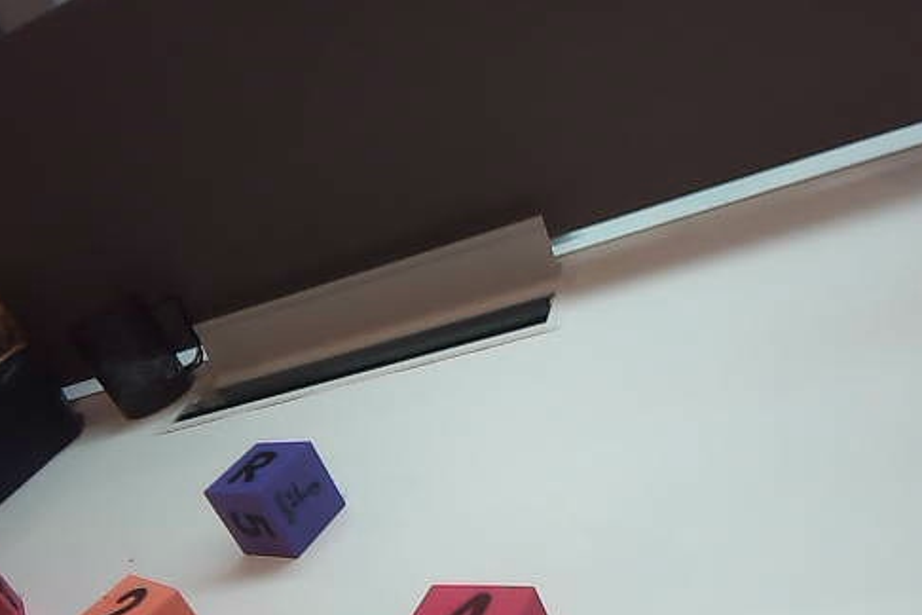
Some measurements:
- Can I get the width of the purple block, in cm?
- 7.0 cm
